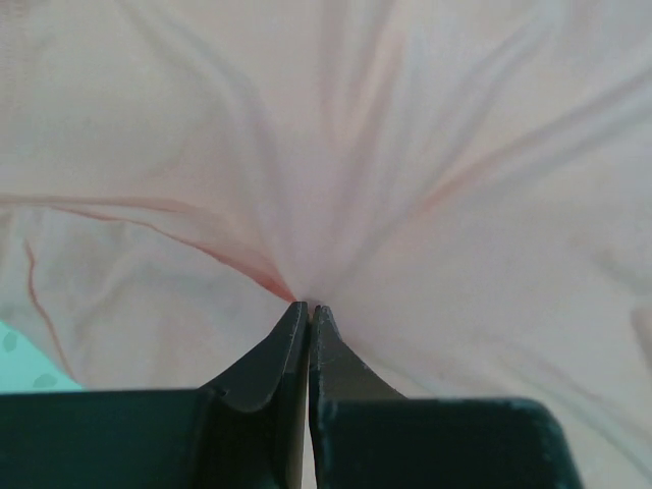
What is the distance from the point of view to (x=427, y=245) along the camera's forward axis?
7.61 inches

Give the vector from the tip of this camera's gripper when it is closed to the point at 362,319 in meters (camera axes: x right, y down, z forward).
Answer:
(0.023, 0.011, 0.050)

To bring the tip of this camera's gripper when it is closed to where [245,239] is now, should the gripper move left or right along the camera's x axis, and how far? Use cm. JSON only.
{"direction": "left", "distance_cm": 3.5}

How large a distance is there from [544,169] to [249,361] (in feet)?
0.542

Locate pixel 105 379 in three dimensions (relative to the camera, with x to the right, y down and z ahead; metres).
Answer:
(-0.120, 0.070, 0.208)

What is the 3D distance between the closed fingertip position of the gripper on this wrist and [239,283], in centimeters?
6.3

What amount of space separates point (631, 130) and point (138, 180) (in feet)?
0.772

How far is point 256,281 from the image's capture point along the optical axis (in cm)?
19.8

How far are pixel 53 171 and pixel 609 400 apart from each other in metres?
0.304

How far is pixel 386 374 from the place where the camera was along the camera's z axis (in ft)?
0.676

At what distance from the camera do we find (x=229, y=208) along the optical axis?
19.2 cm

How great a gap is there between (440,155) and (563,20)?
0.272 feet

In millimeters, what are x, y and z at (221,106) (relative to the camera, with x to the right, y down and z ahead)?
(-51, -65, 182)

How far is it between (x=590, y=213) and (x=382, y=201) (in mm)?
103

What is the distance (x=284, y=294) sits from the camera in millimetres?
197

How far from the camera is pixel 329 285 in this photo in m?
0.195

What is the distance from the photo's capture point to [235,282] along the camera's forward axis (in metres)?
0.198

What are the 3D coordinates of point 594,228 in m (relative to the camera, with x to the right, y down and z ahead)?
(0.129, -0.009, 0.193)

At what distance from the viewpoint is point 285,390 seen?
2.96 inches

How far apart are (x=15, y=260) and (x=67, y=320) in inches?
1.50

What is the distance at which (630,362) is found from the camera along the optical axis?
0.204 meters

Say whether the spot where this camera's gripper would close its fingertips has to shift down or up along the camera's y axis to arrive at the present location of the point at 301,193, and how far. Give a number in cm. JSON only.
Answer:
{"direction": "up", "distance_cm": 5.0}
